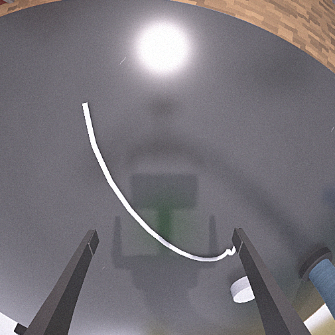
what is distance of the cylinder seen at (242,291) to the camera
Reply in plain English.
23.7 cm or so.
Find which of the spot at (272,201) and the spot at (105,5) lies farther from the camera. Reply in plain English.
The spot at (272,201) is the farther one.
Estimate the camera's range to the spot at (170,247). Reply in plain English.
Somewhere near 22.1 cm.
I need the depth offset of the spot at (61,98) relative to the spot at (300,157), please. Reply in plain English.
Just about -2.7 cm.
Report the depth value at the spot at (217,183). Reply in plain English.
I'd estimate 19.9 cm.
